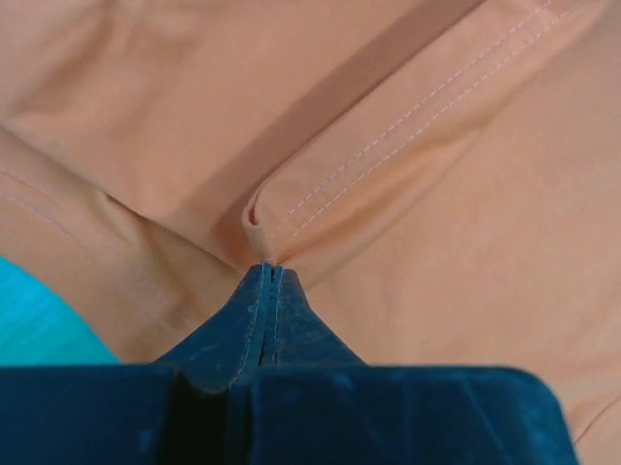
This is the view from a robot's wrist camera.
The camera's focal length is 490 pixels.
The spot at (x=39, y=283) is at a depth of 7 inches.
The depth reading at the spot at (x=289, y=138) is 7 inches.
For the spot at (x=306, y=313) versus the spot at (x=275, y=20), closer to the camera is the spot at (x=306, y=313).
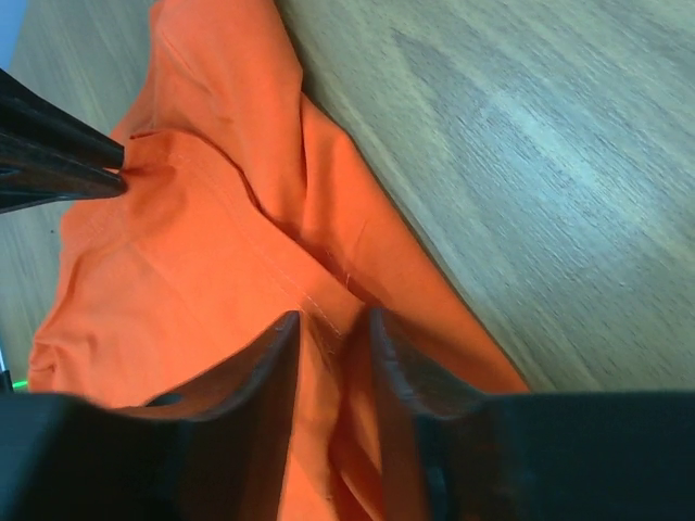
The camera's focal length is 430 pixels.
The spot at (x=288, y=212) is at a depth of 6 inches.
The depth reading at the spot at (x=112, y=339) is 11 inches.
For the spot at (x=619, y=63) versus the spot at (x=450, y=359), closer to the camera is the spot at (x=619, y=63).
